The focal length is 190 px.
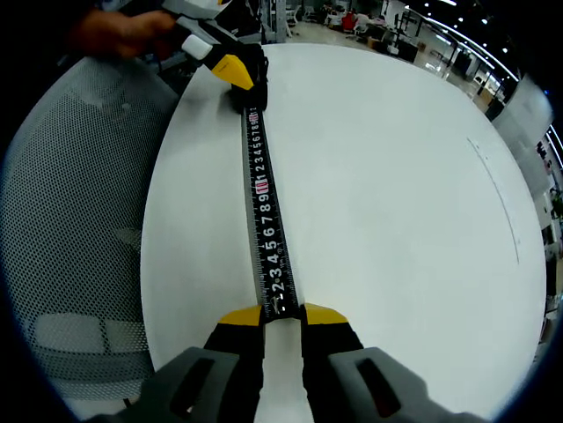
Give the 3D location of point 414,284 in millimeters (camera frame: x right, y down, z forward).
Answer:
(117, 60, 130)

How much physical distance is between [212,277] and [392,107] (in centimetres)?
34.6

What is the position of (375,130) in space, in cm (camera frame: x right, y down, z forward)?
(11.7, -11.3, 20.3)

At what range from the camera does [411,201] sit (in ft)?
0.532

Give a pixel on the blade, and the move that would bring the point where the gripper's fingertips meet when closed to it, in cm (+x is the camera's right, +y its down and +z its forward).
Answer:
(261, 202), offset (-2.2, -7.4, 1.9)

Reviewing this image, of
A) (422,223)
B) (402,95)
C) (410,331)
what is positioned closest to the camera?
(410,331)

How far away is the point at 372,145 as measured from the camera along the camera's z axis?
0.191 m

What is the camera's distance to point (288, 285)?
0.117 metres

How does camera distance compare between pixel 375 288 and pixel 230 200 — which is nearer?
pixel 375 288

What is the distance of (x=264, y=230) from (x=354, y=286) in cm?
8.3

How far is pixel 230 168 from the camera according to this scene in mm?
176

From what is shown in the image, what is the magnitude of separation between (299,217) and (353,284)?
0.071 meters

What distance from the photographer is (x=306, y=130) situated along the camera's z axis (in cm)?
19.8

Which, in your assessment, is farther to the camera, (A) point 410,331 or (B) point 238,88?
(B) point 238,88

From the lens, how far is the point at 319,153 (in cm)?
18.3

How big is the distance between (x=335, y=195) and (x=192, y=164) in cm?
15.3

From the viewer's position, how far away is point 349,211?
0.517 ft

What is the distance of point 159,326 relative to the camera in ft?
0.376
